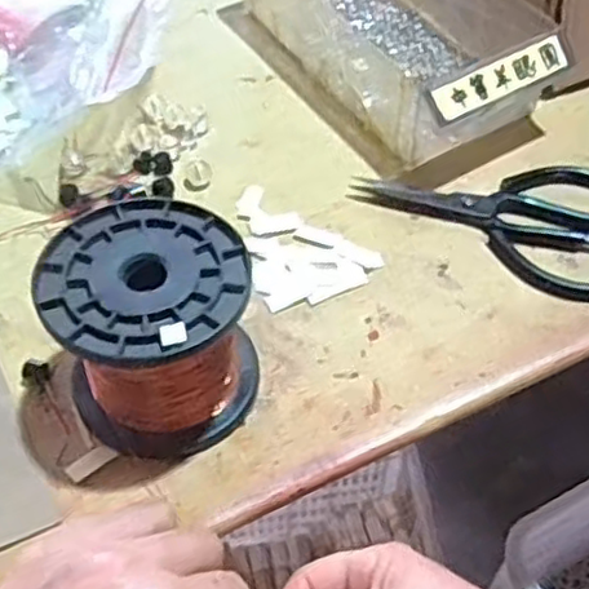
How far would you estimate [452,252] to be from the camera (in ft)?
1.682

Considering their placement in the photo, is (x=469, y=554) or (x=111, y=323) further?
(x=469, y=554)

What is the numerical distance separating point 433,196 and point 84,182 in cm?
22.3

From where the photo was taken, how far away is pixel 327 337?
47.4 centimetres

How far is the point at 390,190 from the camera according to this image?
539 mm

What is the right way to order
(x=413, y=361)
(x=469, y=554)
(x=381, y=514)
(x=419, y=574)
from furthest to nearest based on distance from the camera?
(x=469, y=554), (x=381, y=514), (x=413, y=361), (x=419, y=574)

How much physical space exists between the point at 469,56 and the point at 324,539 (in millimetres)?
599

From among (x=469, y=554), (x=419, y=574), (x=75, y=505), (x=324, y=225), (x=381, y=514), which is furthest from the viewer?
(x=469, y=554)

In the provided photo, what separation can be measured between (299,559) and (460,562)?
335 mm

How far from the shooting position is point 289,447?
1.397ft

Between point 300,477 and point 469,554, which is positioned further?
point 469,554

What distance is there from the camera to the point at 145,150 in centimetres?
56.6

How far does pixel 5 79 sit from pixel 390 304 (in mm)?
303

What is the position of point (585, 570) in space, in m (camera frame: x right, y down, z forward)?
(0.415, 0.393, 1.122)

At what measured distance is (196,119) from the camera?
1.896 ft

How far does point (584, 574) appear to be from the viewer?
1120mm

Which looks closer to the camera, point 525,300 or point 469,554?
point 525,300

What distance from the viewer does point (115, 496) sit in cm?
40.7

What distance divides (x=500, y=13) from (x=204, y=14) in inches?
9.04

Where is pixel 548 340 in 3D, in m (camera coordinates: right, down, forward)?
(0.149, 0.027, 0.471)

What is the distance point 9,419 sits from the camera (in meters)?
0.440

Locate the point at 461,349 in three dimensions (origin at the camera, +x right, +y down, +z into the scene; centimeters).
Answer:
(9.6, 3.2, 46.5)

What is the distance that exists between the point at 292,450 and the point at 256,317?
9.2cm
